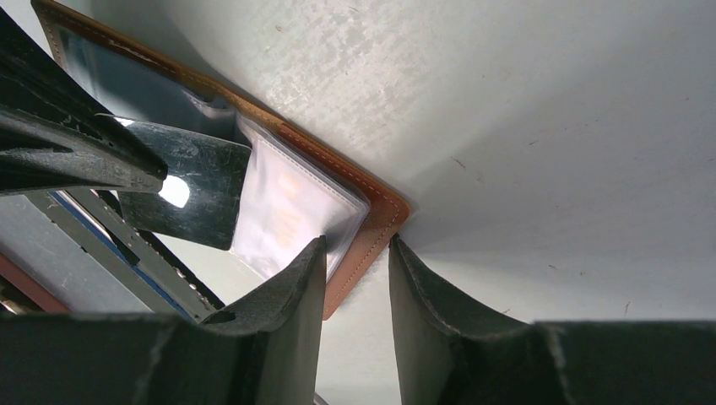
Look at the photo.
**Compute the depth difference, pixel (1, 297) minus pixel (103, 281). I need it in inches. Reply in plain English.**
Seen from the camera, pixel (1, 297) lies further off than pixel (103, 281) by about 5.0 inches.

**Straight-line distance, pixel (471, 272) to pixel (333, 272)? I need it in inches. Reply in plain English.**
The straight-line distance between pixel (471, 272) and pixel (333, 272) is 2.5 inches.

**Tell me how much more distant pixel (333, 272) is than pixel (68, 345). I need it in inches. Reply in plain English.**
Relative to pixel (68, 345), pixel (333, 272) is further back by 5.5 inches.

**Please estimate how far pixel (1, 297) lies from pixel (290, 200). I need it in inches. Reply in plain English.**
Measured in 3D, the distance from pixel (1, 297) to pixel (290, 200) is 23.9 inches.

